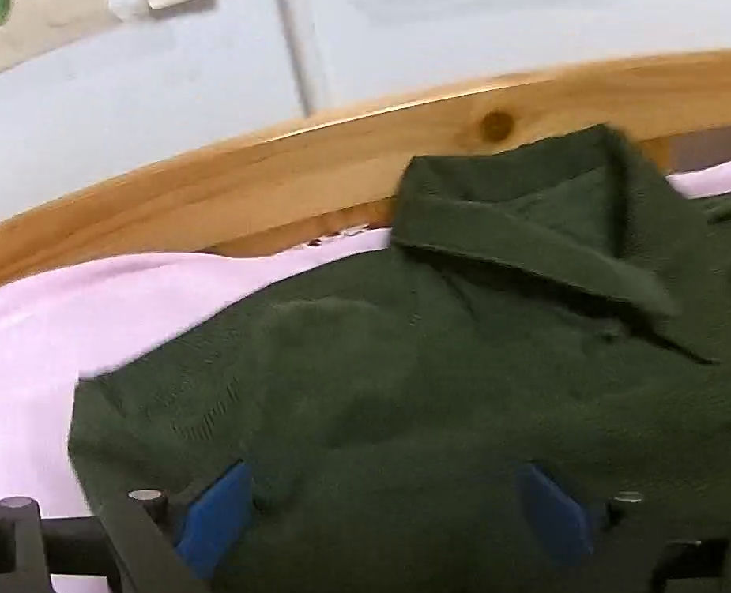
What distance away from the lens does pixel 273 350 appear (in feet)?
0.809

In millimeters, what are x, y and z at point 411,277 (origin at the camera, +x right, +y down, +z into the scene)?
(24, -10, 311)

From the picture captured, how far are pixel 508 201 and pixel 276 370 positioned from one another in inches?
6.47

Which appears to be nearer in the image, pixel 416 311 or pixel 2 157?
pixel 416 311

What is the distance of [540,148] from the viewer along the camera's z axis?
13.25 inches

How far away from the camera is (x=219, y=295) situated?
0.905ft

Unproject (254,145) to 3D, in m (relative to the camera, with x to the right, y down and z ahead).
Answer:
(-0.063, -0.086, 0.323)

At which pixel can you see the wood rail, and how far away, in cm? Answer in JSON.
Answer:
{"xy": [300, 170], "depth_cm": 33.1}

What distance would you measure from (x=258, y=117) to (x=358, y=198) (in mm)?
105

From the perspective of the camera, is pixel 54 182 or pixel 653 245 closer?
pixel 653 245

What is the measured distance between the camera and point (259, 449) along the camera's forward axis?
0.213 meters

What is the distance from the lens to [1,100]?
0.340 m

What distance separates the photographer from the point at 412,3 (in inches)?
14.56

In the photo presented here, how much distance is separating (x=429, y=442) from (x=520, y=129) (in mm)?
207

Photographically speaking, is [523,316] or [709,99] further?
[709,99]

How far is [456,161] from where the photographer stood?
0.327 metres

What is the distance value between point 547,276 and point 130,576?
257 mm

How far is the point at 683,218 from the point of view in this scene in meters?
0.320
